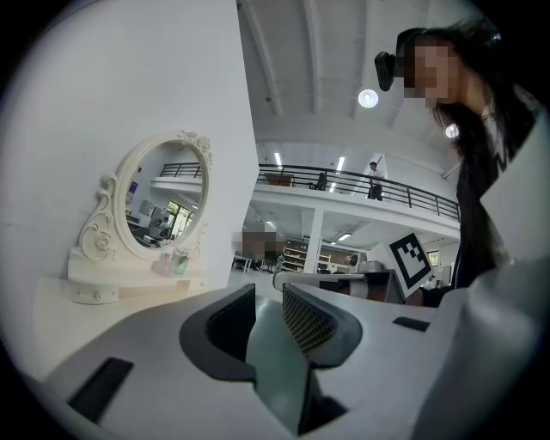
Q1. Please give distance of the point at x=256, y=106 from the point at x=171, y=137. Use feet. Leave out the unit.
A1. 15.8

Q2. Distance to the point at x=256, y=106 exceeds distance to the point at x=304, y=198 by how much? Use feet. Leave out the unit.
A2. 1.6

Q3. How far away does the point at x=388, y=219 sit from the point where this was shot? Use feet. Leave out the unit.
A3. 8.9

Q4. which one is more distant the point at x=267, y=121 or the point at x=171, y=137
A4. point at x=267, y=121

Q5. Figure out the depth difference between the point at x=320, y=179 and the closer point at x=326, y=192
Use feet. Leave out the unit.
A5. 1.5

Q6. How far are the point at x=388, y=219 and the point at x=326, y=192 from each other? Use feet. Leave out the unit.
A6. 5.9

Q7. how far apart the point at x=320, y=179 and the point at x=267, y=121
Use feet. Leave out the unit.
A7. 9.6

